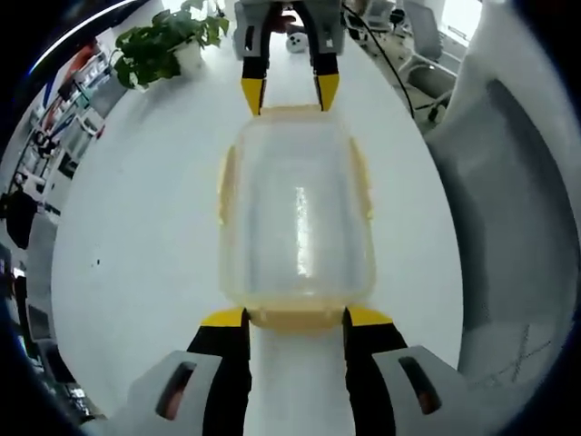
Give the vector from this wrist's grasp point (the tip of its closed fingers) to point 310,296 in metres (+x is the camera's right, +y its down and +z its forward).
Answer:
(0.015, 0.018, 0.035)

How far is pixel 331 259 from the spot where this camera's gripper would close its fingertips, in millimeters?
67

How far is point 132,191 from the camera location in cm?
25.7

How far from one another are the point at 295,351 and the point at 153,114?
581mm

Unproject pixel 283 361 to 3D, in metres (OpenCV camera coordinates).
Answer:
(-0.012, 0.144, 0.156)

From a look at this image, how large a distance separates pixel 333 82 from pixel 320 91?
0.017 m

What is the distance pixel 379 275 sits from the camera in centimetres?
18.0

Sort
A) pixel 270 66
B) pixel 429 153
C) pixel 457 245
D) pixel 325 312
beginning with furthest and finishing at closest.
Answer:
pixel 270 66, pixel 429 153, pixel 457 245, pixel 325 312

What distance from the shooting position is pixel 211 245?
207 mm

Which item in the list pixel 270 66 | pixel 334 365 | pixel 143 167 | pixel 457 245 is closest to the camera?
pixel 334 365

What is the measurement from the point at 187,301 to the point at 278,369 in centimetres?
12.7

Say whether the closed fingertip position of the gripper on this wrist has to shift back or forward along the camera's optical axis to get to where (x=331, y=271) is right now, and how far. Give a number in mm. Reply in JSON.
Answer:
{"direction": "forward", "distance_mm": 50}

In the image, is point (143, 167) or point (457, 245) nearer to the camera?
point (457, 245)

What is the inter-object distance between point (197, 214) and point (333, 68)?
0.227 m

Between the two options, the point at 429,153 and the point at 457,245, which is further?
the point at 429,153

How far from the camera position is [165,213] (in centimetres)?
23.0

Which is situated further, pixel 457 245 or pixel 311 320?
pixel 457 245

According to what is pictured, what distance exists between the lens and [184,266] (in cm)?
20.0

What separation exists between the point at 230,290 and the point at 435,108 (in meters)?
1.585

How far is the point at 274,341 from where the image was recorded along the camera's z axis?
0.542ft

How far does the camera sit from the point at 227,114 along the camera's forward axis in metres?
0.290

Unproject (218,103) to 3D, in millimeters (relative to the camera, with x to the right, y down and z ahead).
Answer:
(-153, -229, 311)

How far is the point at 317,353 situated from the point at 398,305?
9.6 cm

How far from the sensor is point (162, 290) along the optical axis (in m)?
0.191

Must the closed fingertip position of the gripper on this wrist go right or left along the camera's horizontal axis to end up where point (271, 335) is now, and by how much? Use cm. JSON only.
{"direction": "left", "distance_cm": 2.1}

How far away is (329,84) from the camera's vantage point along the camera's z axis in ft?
0.496

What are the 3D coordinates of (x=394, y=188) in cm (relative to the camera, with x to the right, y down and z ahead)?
(12.1, -3.7, 21.2)
